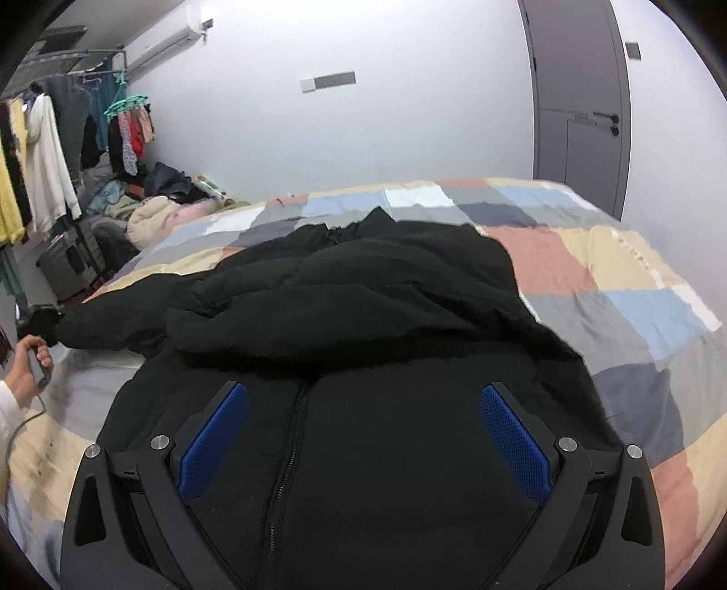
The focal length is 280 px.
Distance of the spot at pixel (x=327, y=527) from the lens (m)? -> The camera is 0.143 metres from the spot at pixel (x=327, y=527).
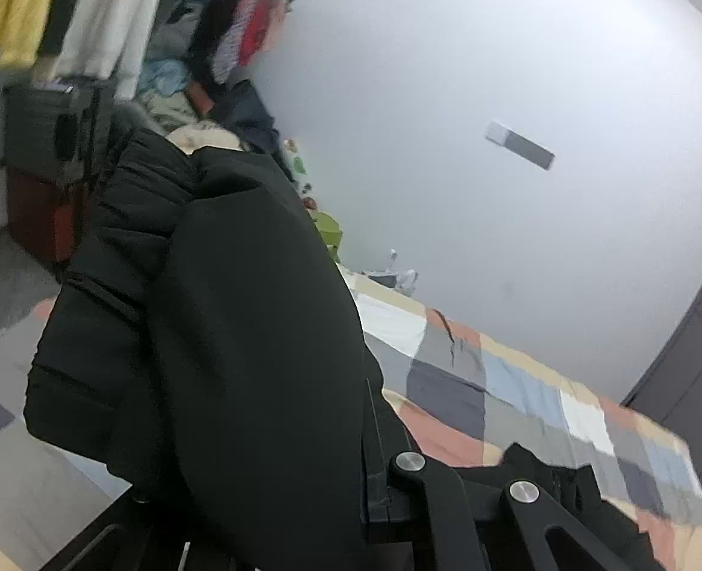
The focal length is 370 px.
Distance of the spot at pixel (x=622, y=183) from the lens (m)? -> The camera is 1.436 metres from the spot at pixel (x=622, y=183).
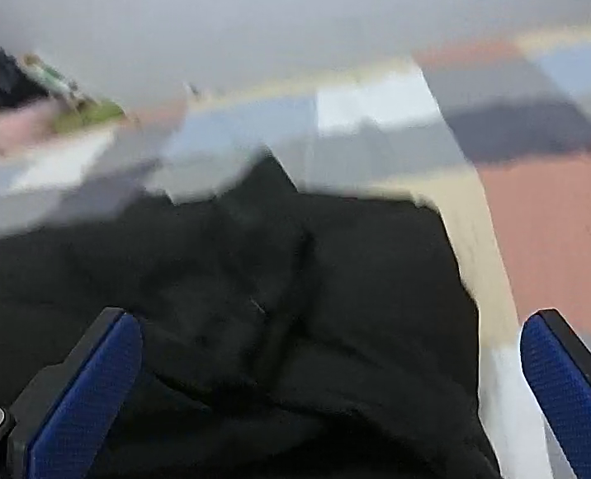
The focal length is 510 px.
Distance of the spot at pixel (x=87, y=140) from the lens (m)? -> The camera is 0.992 metres from the spot at pixel (x=87, y=140).
